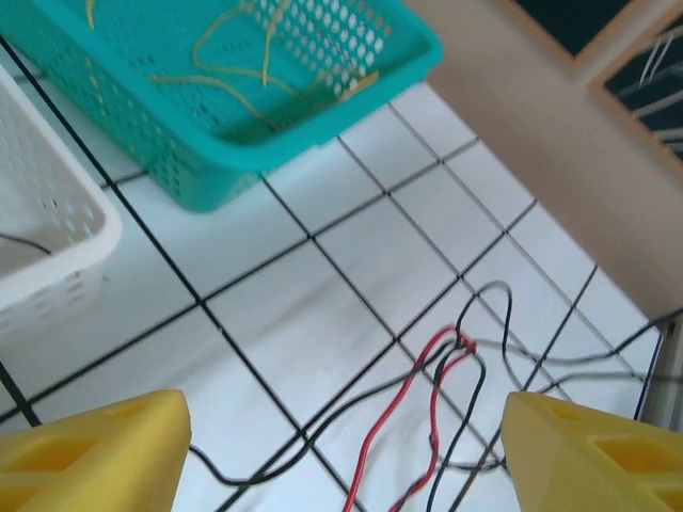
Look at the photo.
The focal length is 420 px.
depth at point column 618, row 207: 50 cm
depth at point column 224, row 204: 29 cm
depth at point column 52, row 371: 21 cm
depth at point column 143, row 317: 24 cm
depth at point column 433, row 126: 48 cm
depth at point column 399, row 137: 44 cm
